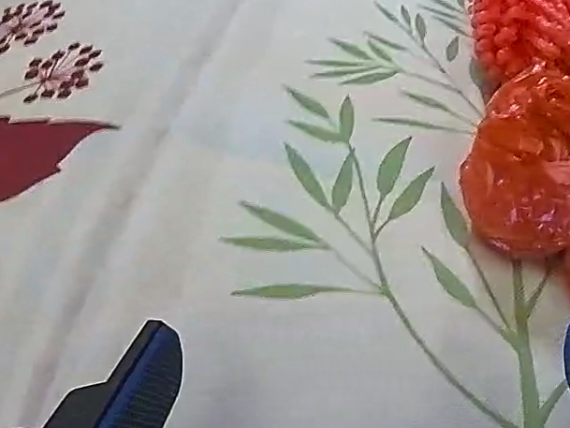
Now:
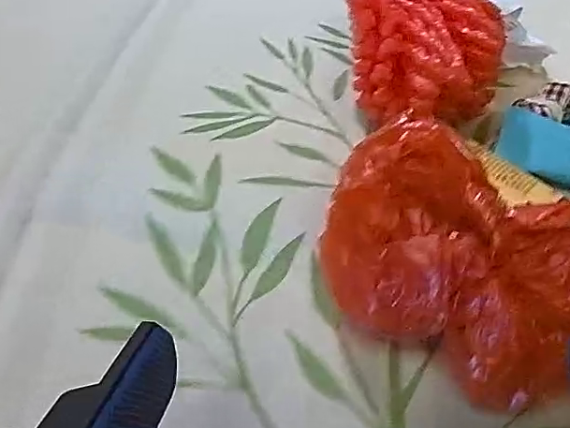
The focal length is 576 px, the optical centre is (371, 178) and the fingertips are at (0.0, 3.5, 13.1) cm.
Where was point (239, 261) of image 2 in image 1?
[375, 187]
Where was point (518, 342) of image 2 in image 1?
out of view
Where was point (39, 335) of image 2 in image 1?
[179, 245]
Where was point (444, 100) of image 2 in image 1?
[560, 63]
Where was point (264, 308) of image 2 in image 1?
[400, 228]
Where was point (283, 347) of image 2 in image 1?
[419, 261]
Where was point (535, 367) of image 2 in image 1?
out of view
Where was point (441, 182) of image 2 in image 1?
out of view
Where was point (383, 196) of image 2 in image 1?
[528, 127]
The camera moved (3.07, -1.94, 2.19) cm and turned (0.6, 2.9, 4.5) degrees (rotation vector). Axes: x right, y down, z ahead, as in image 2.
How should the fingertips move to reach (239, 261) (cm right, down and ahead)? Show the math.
Match in image 1: (375, 187)
Lens distortion: small
Corrected for the turn = (375, 187) rotated by (-0.6, -2.9, -4.5) degrees = (347, 194)
Shift in x = 347 - 239 = 108 px
Pixels from centre = 347 - 371 = -24 px
Depth = (focal length * move right - pixels from centre * move ahead) / shift = (576 * 3.07 - (-24) * 2.19) / 108 = (1768.32 - (-52.56)) / 108 = 1820.88 / 108 = 16.9 cm
Right of the camera = (x - centre x) * depth / focal length = (239 - 371) * 16.9 / 576 = -3.9 cm
Down from the camera = (y - centre y) * depth / focal length = (261 - 178) * 16.9 / 576 = 2.4 cm
Offset = (right, down, depth) - fingertips = (-3.9, 2.4, 16.9) - (0.0, 3.5, 13.1) = (-3.9, -1.1, 3.8) cm
Would closing now pinch that exact spot? no
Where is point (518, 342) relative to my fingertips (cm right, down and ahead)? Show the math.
Match in image 1: out of view, so can't triangulate
Depth ≈ 12.1 cm
Right of the camera ≈ 3.3 cm
Down from the camera ≈ 3.6 cm
Offset = (right, down, depth) - fingertips = (3.3, 3.6, 12.1) - (0.0, 3.5, 13.1) = (3.3, 0.1, -1.0) cm
Would closing now pinch that exact spot? maybe
